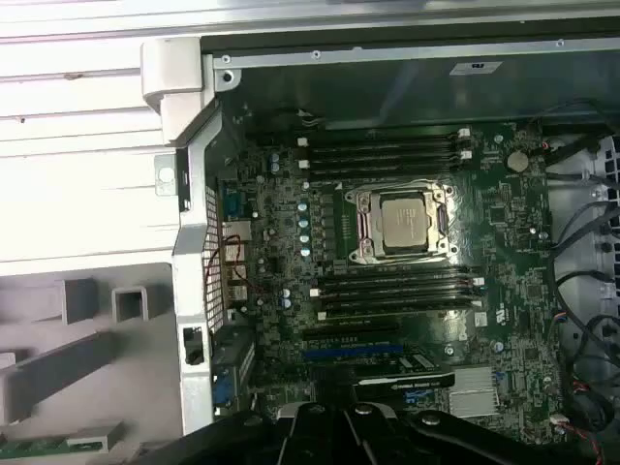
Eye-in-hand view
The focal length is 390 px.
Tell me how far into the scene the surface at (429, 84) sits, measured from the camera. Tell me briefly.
From where the picture was taken, the surface at (429, 84) is about 10.8 inches away.
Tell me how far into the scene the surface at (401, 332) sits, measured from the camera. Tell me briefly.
From where the picture was taken, the surface at (401, 332) is about 14.0 inches away.
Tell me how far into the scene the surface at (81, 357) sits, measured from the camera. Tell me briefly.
From where the picture was taken, the surface at (81, 357) is about 12.4 inches away.
